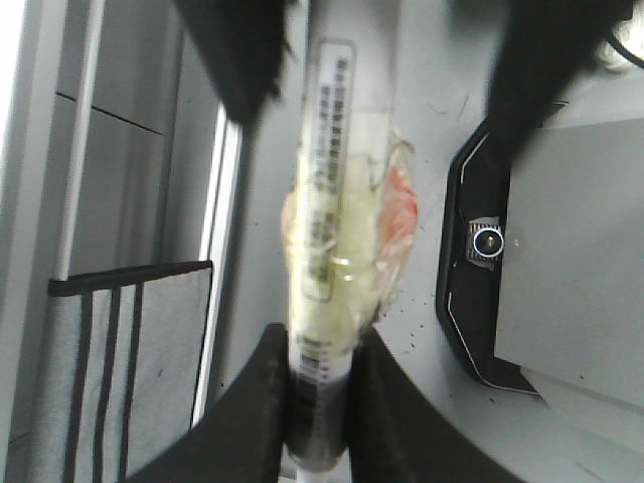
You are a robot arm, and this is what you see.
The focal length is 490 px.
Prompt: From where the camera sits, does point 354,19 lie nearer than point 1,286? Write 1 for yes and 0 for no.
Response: 1

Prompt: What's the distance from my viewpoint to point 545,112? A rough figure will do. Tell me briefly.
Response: It's 7cm away.

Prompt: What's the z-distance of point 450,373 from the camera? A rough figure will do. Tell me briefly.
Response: Approximately 100cm.

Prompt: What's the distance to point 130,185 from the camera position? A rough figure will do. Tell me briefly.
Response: Depth: 90cm.

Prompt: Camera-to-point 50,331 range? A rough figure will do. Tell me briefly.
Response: About 36cm.

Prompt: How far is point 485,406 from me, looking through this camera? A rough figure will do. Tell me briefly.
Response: Approximately 99cm.

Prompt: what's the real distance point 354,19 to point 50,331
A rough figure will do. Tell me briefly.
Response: It's about 37cm.

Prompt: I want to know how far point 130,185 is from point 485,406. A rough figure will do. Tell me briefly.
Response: Somewhere around 80cm.

